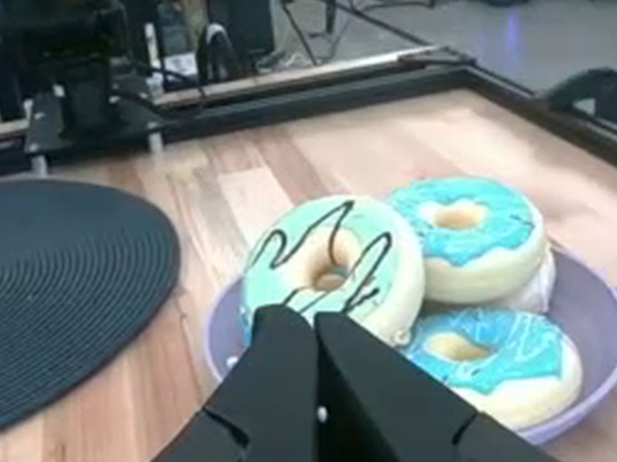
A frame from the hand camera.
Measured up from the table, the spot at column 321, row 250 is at 70 mm.
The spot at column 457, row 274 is 53 mm above the table.
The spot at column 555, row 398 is 36 mm above the table.
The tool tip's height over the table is 175 mm.
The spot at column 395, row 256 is 74 mm above the table.
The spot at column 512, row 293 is 35 mm above the table.
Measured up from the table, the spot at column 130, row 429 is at 0 mm.
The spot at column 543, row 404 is 36 mm above the table.
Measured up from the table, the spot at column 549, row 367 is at 43 mm.
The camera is 238 mm above the table.
